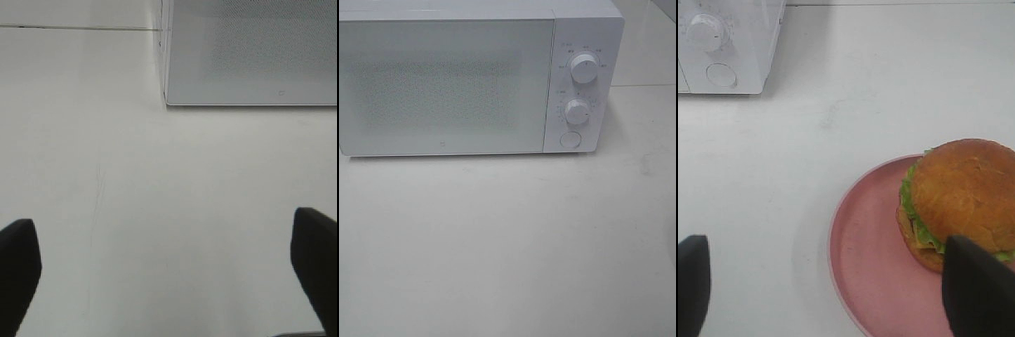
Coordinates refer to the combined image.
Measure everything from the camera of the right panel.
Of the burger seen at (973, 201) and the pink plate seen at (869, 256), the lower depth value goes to the burger.
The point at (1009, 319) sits 88 millimeters from the camera.
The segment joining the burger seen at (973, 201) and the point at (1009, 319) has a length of 230 millimeters.
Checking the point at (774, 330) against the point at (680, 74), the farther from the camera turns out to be the point at (680, 74).
